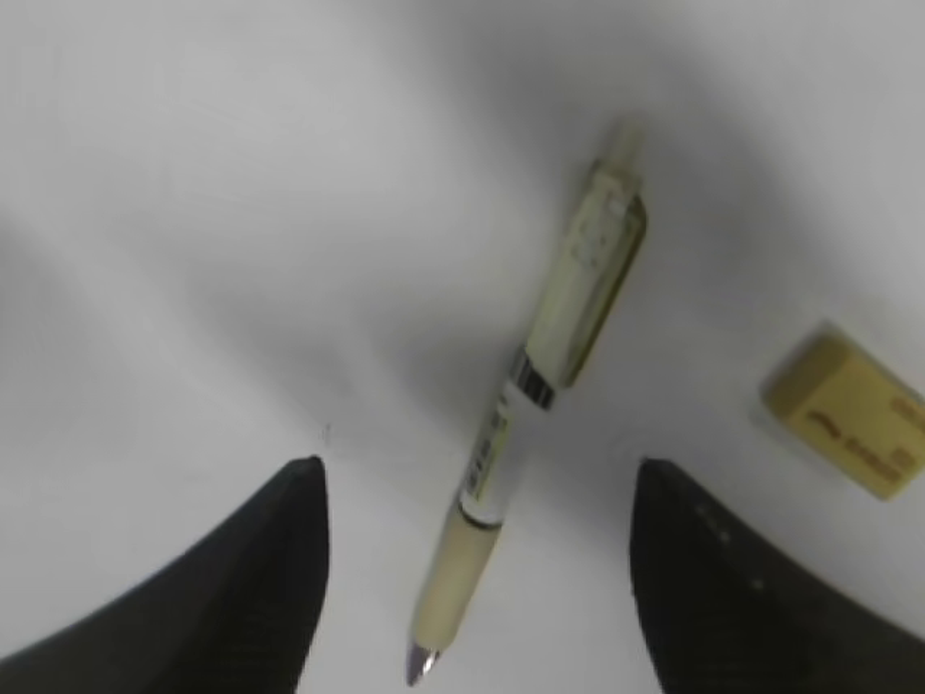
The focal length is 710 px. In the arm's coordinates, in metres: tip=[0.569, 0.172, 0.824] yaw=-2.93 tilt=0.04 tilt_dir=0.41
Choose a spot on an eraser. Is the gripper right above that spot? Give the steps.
Eraser: pixel (849, 430)
Where the gripper would land: (484, 393)
Offset right in the picture ≈ 0.079 m
Offset up in the picture ≈ -0.003 m
Picture right, in the arm's axes = (cos(yaw), sin(yaw)) = (cos(-2.93), sin(-2.93)) = (-0.978, -0.210)
Picture up, in the arm's axes = (-sin(yaw), cos(yaw)) = (0.210, -0.978)
Move = offset right × picture right + offset up × picture up = 0.079 × (-0.978, -0.210) + (-0.003) × (0.210, -0.978) = (-0.078, -0.014) m
New position = tip + move = (0.569, 0.172) + (-0.078, -0.014) = (0.491, 0.158) m
Distance to move = √((-0.078)² + (-0.014)²) = 0.079 m
Lined up (within 0.02 m)? 0.079 ≥ 0.02, so no
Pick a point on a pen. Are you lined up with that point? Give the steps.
Pen: pixel (542, 385)
Where the gripper would land: (484, 393)
Offset right in the picture ≈ 0.013 m
Offset up in the picture ≈ 0.006 m
Picture right, in the arm's axes = (cos(yaw), sin(yaw)) = (cos(-2.93), sin(-2.93)) = (-0.978, -0.210)
Picture up, in the arm's axes = (-sin(yaw), cos(yaw)) = (0.210, -0.978)
Move = offset right × picture right + offset up × picture up = 0.013 × (-0.978, -0.210) + 0.006 × (0.210, -0.978) = (-0.011, -0.009) m
New position = tip + move = (0.569, 0.172) + (-0.011, -0.009) = (0.558, 0.163) m
Distance to move = √((-0.011)² + (-0.009)²) = 0.014 m
Lined up (within 0.02 m)? 0.014 < 0.02, so yes
